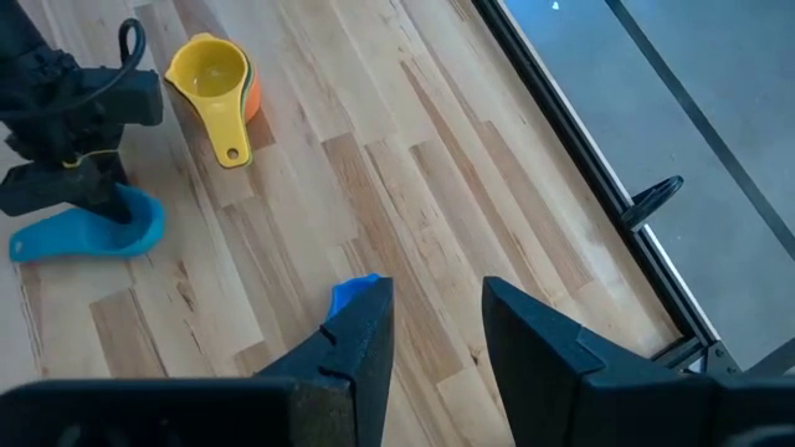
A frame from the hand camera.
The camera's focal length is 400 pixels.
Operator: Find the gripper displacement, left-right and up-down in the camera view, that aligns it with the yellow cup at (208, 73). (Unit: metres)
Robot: Left: 0.222 metres, up: 0.057 metres.
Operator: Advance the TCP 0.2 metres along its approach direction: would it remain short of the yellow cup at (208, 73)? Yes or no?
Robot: Yes.
